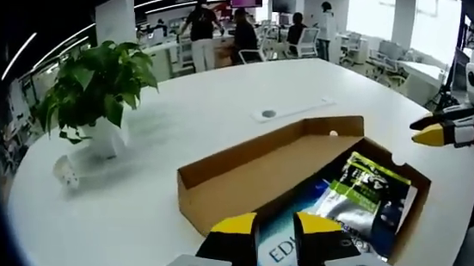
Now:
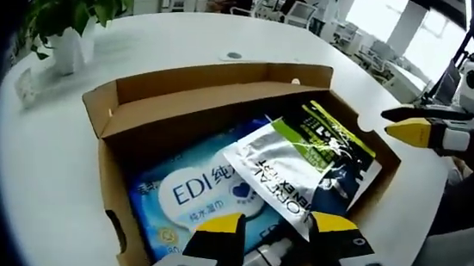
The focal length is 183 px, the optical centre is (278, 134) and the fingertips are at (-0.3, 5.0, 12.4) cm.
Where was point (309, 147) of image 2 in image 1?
[361, 196]
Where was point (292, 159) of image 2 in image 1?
[351, 210]
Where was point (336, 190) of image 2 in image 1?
[386, 222]
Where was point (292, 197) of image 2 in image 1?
[358, 237]
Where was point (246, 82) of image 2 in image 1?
[290, 142]
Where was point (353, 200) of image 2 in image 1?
[399, 225]
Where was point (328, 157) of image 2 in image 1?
[375, 198]
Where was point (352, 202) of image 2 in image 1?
[398, 227]
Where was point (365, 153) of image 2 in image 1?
[402, 184]
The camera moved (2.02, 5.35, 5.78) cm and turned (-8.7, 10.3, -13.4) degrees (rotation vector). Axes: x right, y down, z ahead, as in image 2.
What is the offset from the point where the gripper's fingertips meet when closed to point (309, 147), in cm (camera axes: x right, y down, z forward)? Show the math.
Same point in image 1: (361, 196)
Lens distortion: too large to triangulate
Depth by eye ≈ 18.6 cm
Right of the camera = (x − centre x) × depth / focal length = (309 − 278) × 18.6 / 183 = 3.2 cm
Down from the camera = (y − centre y) × depth / focal length = (147 − 134) × 18.6 / 183 = 1.3 cm
From the fingertips = (right, down, depth) − fingertips = (3.2, 1.3, 18.6) − (-0.3, 5.0, 12.4) = (3.5, -3.7, 6.2) cm
If I closed now, would that point be between the fingertips? no
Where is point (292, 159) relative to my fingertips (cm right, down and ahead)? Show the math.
Same point in image 1: (351, 210)
Lens distortion: too large to triangulate
Depth by eye ≈ 16.9 cm
Right of the camera = (x − centre x) × depth / focal length = (292 − 278) × 16.9 / 183 = 1.3 cm
Down from the camera = (y − centre y) × depth / focal length = (159 − 134) × 16.9 / 183 = 2.3 cm
From the fingertips = (right, down, depth) − fingertips = (1.3, 2.3, 16.9) − (-0.3, 5.0, 12.4) = (1.6, -2.7, 4.5) cm
If I closed now, would that point be between the fingertips? no
